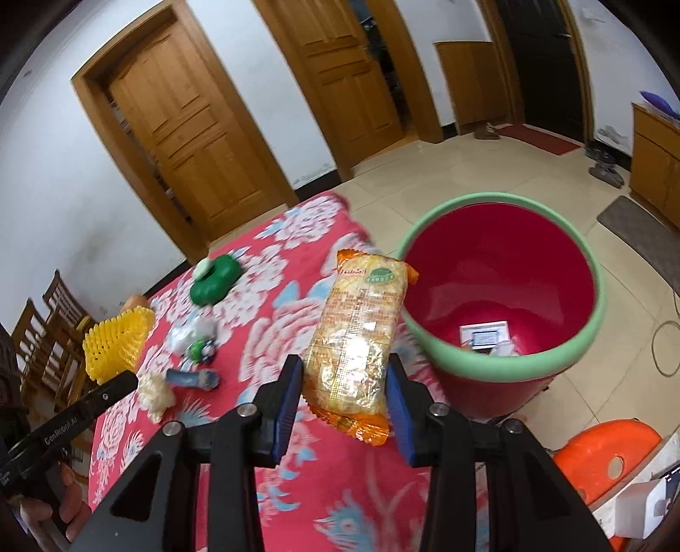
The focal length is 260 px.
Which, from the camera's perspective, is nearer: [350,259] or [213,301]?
[350,259]

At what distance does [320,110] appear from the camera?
1446 millimetres

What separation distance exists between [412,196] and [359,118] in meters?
1.07

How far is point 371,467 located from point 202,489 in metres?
0.14

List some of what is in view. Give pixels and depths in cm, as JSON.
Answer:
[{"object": "crinkly orange wrapper", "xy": [361, 331], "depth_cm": 12.1}, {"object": "round red bin", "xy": [502, 272], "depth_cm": 34.2}]

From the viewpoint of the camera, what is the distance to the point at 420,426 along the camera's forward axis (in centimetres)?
7.0

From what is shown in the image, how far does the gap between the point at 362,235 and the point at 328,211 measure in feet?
0.33

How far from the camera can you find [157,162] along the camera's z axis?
150.5 centimetres

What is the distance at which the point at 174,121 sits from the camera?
4.361 ft

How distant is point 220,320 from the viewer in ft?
1.01

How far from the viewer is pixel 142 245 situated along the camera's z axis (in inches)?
61.90

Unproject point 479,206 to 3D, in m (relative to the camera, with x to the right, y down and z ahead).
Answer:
(0.183, -0.117, 0.295)

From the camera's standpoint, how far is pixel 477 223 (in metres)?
0.31

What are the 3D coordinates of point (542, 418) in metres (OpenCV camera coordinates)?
(0.525, 0.320, 0.469)

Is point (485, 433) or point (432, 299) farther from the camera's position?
point (432, 299)

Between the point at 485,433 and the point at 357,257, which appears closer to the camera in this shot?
the point at 485,433

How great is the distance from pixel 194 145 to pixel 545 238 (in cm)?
215.0

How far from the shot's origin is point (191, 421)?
21.6 cm
